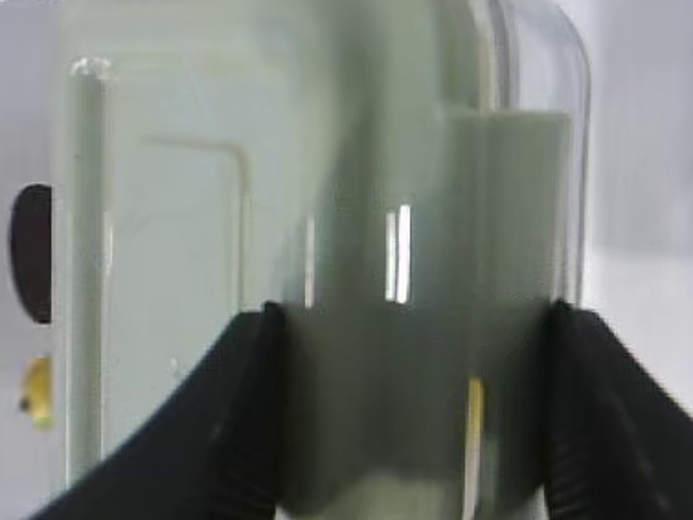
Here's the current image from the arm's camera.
<question>What's the z-distance of the lunch box at 285,101 from the camera, in mm?</question>
<answer>114 millimetres</answer>
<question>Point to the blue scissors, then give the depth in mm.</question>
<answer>No blue scissors in view</answer>
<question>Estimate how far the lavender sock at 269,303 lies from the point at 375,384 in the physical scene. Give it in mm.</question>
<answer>Lavender sock not found</answer>
